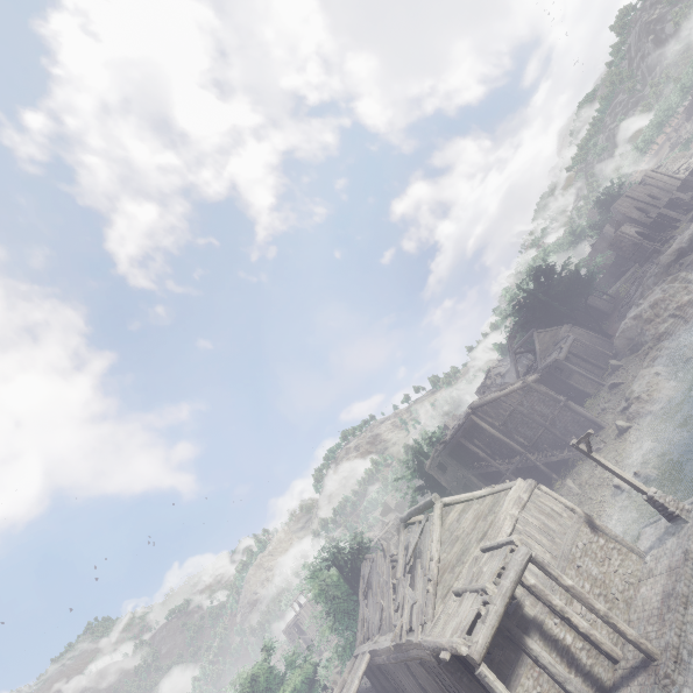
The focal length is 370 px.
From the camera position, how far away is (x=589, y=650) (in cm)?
1381

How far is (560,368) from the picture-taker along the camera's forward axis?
39.9m

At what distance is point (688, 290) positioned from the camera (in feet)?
114

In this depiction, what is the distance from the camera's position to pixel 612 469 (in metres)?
17.3

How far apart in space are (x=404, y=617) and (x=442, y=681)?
2.42m

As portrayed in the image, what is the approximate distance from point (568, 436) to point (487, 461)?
7003 millimetres

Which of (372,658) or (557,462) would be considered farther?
(557,462)

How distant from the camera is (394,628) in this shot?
17.4 m

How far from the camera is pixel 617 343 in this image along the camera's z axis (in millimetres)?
36910

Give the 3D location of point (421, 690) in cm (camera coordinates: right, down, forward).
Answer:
(333, 1520, 1597)

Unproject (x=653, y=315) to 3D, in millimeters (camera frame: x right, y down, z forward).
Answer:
(28636, -2840, 34210)

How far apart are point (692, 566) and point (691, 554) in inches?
18.7

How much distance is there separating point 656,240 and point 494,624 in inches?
2712

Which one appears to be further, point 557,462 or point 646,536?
point 557,462

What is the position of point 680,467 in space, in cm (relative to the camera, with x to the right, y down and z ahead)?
(1816, 660, 1970)

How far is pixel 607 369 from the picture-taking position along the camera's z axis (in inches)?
1537

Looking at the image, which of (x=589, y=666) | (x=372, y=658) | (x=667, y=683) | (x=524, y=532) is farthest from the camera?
(x=372, y=658)

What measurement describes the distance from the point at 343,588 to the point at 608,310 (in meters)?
52.1

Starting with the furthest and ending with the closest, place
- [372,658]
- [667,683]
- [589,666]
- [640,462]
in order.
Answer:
[640,462]
[372,658]
[589,666]
[667,683]

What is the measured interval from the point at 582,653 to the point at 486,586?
5.09 meters

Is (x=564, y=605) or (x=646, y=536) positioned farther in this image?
(x=646, y=536)

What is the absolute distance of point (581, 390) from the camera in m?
37.8

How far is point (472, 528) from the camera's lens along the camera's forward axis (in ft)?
54.6
